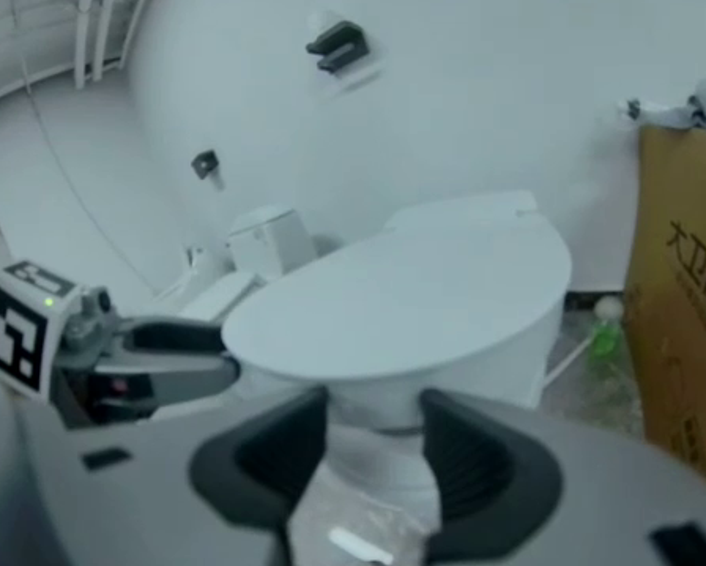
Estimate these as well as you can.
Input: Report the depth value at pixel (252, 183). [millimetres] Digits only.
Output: 1221
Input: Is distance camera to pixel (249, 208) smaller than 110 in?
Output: Yep
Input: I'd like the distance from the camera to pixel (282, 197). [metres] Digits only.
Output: 1.160
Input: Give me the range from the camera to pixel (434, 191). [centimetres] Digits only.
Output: 74.7
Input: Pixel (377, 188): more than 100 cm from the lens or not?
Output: Nope
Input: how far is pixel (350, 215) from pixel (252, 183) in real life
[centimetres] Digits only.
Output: 64.9
